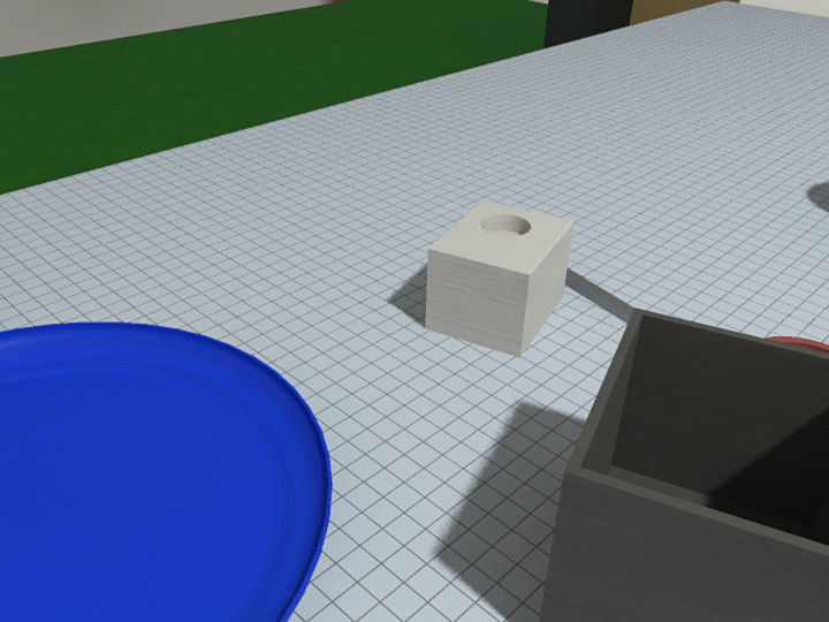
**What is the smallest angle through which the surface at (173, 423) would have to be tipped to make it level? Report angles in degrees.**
0 degrees

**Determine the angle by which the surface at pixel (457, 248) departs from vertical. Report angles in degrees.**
89 degrees

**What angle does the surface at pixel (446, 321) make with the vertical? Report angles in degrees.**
0 degrees

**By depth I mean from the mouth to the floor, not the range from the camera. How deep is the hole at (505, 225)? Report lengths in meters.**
0.01 meters

